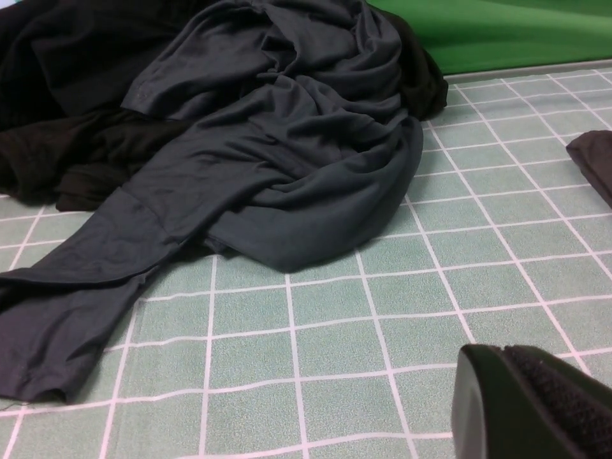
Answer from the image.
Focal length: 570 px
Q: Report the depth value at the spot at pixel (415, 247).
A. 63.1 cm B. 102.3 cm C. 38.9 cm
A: C
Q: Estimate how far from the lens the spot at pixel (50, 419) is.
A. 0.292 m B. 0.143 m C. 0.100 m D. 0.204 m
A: A
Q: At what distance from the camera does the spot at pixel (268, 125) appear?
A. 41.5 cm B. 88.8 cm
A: A
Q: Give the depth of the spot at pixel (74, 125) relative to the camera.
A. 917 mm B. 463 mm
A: B
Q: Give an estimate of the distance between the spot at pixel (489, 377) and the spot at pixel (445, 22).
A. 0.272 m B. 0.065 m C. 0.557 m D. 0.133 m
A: C
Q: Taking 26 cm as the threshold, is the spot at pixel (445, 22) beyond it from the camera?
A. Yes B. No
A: A
